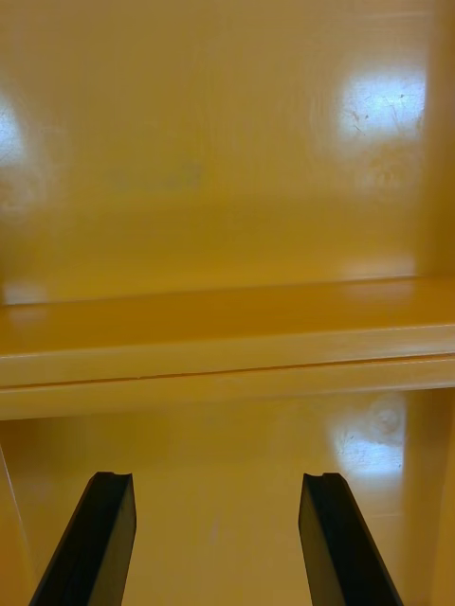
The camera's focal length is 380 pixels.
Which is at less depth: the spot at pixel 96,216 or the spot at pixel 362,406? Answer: I'd say the spot at pixel 96,216.
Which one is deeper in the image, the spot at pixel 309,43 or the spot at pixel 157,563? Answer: The spot at pixel 157,563, by depth.
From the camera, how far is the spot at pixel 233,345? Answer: That's 161 mm.
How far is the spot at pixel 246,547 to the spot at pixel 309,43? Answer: Estimated: 326 mm.
